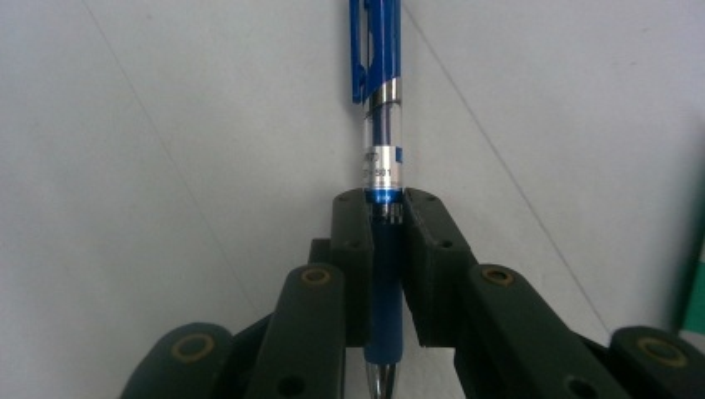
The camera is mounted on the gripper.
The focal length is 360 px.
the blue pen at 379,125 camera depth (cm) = 9.0
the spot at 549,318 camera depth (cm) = 5.6
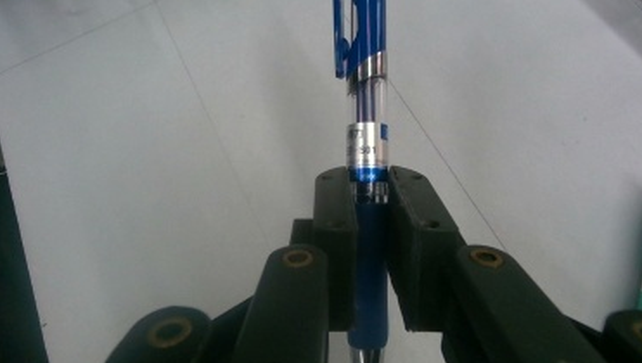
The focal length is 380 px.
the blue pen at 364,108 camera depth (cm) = 8.8
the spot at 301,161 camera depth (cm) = 18.6
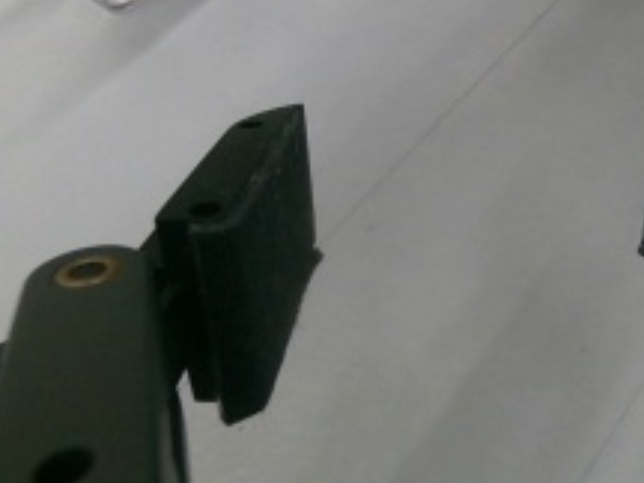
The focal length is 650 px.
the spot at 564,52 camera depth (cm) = 20.4
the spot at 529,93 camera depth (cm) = 19.8
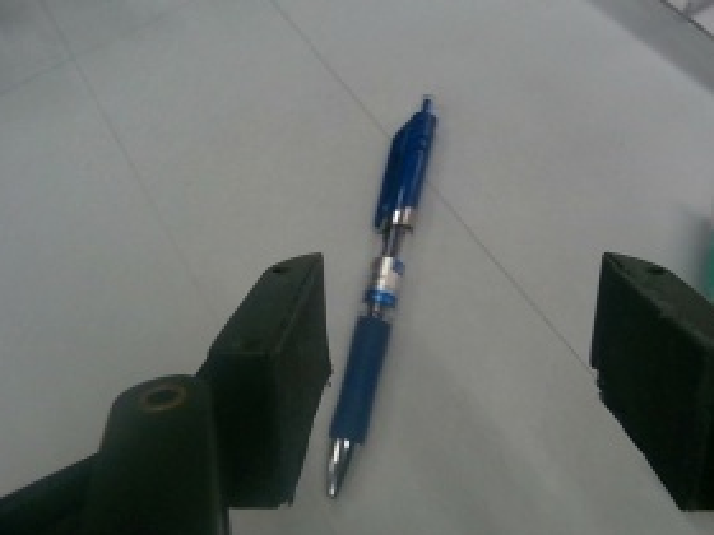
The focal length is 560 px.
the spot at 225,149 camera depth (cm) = 23.1
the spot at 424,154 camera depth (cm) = 20.6
